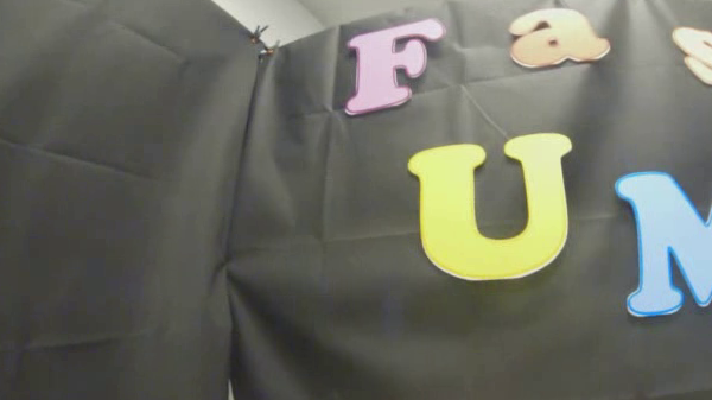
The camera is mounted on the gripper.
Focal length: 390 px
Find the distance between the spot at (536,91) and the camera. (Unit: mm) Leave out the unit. 810
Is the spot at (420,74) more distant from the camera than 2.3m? No
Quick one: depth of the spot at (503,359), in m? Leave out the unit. 0.635
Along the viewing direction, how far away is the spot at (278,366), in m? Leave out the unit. 0.850
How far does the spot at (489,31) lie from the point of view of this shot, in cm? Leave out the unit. 96.7
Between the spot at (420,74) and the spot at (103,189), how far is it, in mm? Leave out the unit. 855
